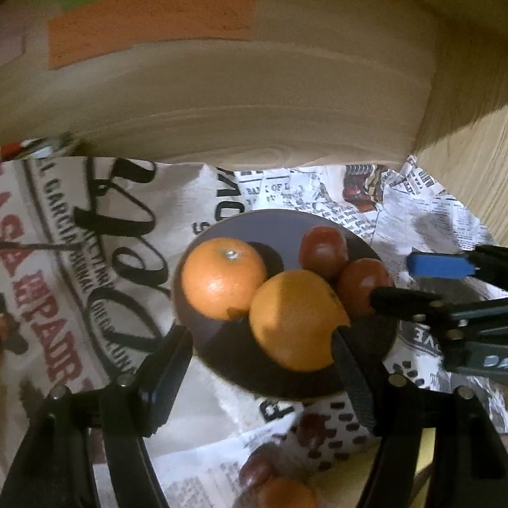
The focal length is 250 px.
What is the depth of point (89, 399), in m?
0.06
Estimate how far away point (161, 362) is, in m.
0.08
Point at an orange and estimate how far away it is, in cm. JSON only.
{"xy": [222, 275], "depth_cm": 16.7}
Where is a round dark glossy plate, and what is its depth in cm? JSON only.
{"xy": [229, 348], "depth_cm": 17.2}
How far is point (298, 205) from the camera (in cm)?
32.6
